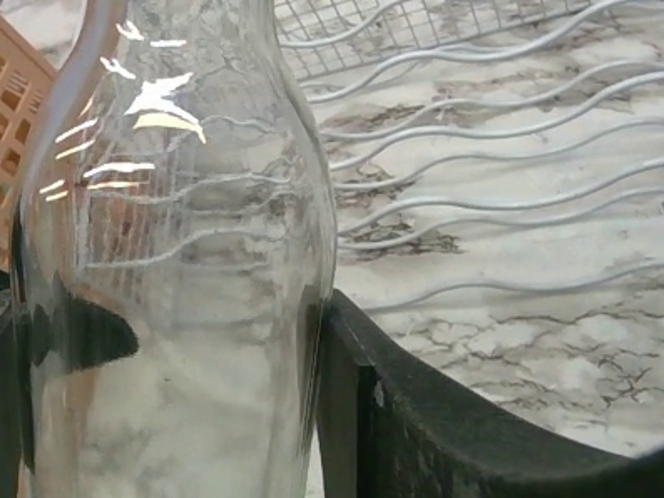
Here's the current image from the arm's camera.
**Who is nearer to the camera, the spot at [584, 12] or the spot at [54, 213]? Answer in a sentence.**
The spot at [54, 213] is closer to the camera.

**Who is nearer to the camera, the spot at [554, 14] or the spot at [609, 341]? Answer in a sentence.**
The spot at [609, 341] is closer to the camera.

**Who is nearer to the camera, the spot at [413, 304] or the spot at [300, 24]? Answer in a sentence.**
The spot at [413, 304] is closer to the camera.

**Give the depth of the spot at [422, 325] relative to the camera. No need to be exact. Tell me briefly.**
Roughly 420 millimeters from the viewpoint.

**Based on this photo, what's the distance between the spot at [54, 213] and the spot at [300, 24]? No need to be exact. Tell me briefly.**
Estimated: 473 millimeters.

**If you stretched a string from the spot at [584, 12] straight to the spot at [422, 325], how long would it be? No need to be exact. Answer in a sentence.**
It comes to 196 millimeters.

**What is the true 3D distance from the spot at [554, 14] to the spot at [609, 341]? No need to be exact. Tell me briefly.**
Somewhere around 213 millimeters.

